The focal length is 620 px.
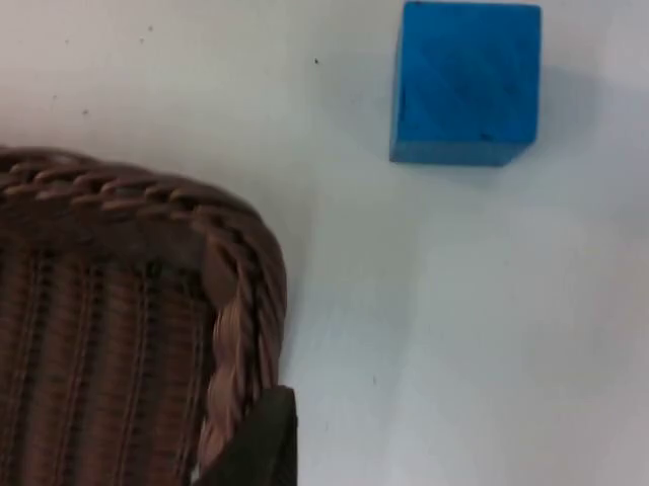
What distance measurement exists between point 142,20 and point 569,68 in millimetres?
185

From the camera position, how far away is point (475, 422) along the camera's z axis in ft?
0.85

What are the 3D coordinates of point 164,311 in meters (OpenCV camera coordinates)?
(-0.065, 0.021, 0.254)

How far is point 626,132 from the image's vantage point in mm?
262

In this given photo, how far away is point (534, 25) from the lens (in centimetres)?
21.6

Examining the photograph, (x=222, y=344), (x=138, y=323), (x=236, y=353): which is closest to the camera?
(x=236, y=353)

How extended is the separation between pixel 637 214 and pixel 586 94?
5.5cm

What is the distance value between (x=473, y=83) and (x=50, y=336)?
19.4 cm

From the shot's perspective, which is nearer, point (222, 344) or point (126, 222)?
point (126, 222)

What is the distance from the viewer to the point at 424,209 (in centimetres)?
26.4

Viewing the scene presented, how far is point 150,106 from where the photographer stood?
27.1cm

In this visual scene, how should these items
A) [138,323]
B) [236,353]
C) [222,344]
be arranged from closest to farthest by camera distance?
[236,353] < [222,344] < [138,323]

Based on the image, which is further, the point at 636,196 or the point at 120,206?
the point at 636,196

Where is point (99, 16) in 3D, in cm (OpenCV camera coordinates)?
(-9.8, -10.7, 27.4)

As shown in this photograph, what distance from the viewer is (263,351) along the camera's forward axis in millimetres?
200

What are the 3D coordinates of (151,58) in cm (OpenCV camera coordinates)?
(-7.5, -8.9, 27.2)

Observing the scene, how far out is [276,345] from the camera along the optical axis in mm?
202

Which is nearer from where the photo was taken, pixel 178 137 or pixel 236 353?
pixel 236 353

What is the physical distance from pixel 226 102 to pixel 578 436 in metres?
0.20

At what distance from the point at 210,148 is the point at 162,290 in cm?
6.5

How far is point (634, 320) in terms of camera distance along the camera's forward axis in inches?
10.14

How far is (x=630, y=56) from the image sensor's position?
26.3cm
